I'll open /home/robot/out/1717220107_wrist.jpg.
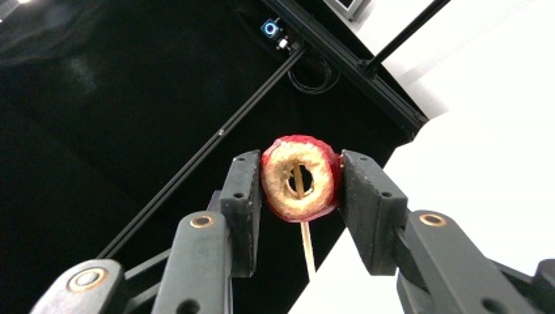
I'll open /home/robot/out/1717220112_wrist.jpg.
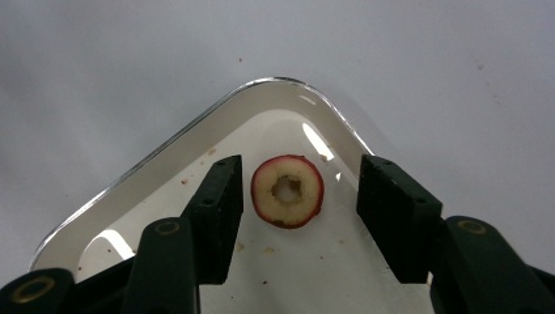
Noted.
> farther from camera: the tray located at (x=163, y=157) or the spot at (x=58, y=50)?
That would be the spot at (x=58, y=50).
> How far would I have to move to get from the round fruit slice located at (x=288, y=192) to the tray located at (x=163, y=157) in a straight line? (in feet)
roughly 0.2 feet
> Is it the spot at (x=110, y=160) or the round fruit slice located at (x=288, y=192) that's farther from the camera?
The spot at (x=110, y=160) lies farther out.
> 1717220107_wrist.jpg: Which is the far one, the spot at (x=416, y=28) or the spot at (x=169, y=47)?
The spot at (x=169, y=47).
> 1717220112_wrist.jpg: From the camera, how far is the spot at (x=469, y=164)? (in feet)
It's 0.4 feet away.
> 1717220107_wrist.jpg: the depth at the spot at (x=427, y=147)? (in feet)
The camera is 1.6 feet from the spot at (x=427, y=147).
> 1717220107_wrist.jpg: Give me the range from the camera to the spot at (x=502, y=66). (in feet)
The camera is 4.2 feet from the spot at (x=502, y=66).
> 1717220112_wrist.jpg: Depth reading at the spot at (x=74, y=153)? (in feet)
Its depth is about 0.5 feet.
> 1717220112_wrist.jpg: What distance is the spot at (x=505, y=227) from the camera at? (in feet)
About 0.4 feet.
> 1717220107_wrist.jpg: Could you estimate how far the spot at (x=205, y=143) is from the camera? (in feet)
The camera is 4.2 feet from the spot at (x=205, y=143).
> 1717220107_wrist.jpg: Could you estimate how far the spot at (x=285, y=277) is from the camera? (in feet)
Looks like 4.2 feet.
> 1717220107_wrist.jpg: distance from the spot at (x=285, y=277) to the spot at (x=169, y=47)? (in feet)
Around 3.8 feet, point to point.
